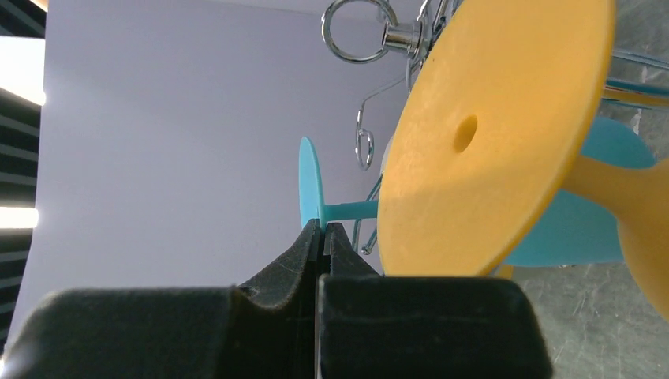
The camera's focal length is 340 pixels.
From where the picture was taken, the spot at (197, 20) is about 25.0 in away.
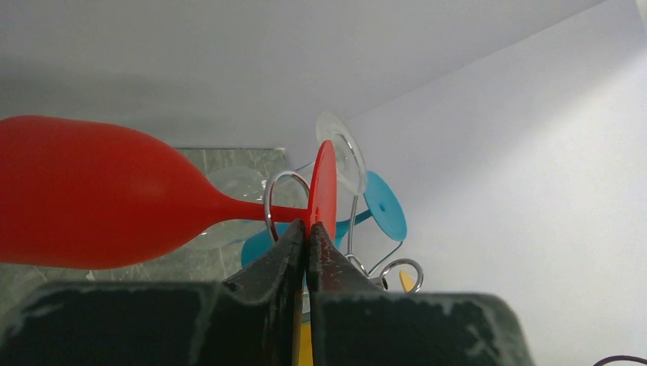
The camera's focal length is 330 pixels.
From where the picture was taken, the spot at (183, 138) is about 22.3 in away.
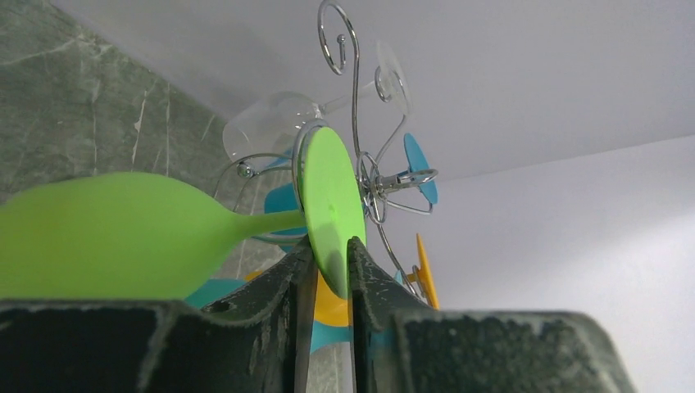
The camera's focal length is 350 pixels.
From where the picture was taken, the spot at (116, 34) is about 17.0 in away.
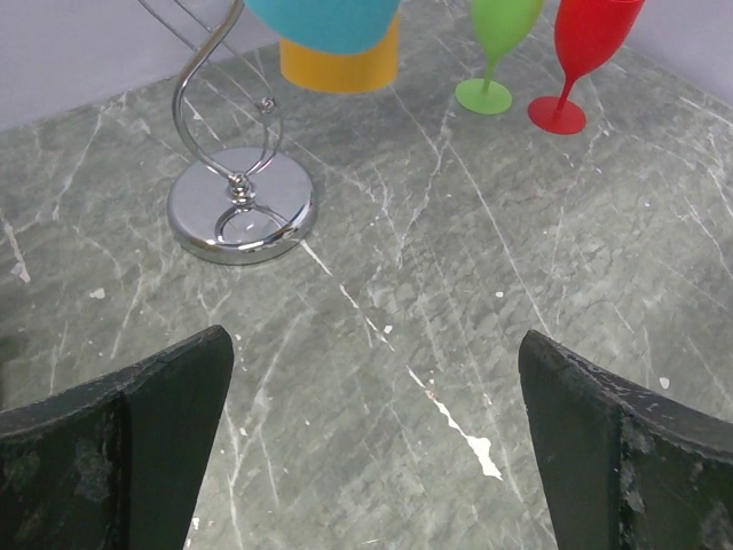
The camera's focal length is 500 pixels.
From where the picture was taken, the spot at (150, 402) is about 4.0 in away.
